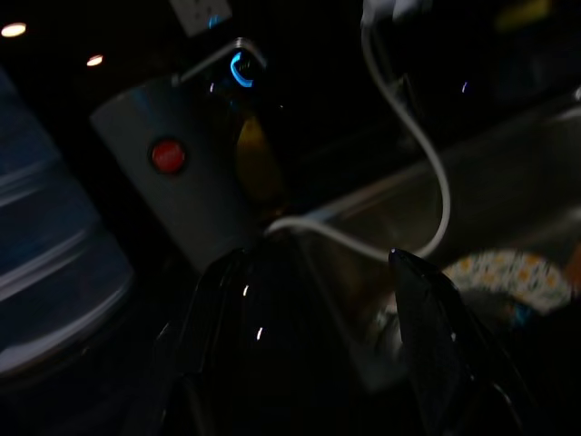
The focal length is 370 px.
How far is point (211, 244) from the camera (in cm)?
47.3
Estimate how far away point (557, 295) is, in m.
0.456
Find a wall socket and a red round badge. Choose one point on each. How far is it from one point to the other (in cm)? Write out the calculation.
Wall socket: at (198, 15), depth ~ 58.6 cm
Red round badge: at (168, 154), depth ~ 43.1 cm
Gap in the image plane ~ 25.2 cm
Depth gap = 58.6 - 43.1 = 15.5 cm
Total distance = sqrt(gap in the image plane**2 + depth gap**2) = sqrt(25.2**2 + 15.5**2) = 29.6 cm
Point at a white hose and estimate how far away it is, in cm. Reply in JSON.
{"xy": [346, 240], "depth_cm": 54.5}
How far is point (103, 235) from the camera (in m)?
0.542
